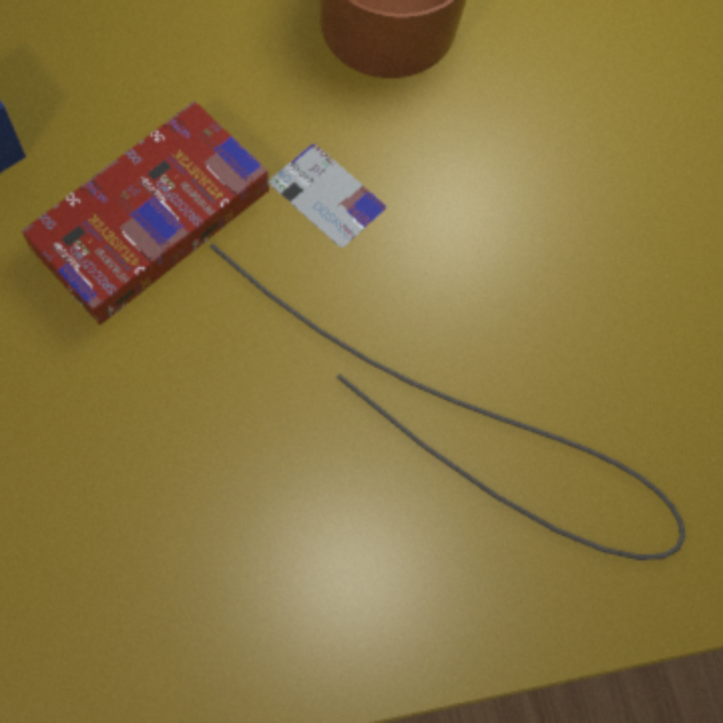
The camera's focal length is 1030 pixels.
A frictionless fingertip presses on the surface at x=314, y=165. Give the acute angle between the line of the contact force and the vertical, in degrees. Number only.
0

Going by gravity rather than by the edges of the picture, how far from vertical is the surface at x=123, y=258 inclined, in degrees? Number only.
90

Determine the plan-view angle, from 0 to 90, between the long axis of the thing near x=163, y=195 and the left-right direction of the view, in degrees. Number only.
44

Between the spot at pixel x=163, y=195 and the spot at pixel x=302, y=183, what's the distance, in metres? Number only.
0.119

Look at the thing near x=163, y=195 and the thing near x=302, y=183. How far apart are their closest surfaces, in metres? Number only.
0.006

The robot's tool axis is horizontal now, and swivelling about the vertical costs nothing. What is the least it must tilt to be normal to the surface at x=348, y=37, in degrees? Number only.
2

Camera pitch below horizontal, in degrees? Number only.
69

